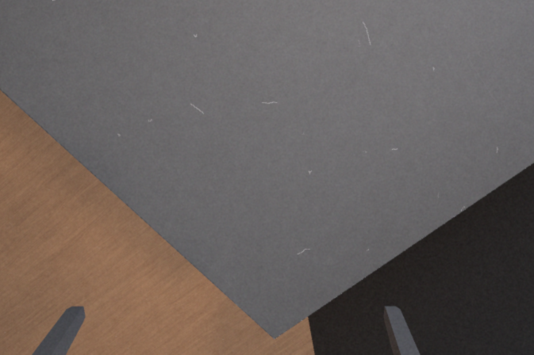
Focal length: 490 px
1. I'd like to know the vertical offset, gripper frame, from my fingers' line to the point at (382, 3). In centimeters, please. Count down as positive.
-7
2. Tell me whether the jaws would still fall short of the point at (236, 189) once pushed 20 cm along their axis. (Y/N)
Y.
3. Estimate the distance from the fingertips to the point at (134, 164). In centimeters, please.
27
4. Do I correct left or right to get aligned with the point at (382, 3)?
right
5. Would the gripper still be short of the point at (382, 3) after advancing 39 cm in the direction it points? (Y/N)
N.
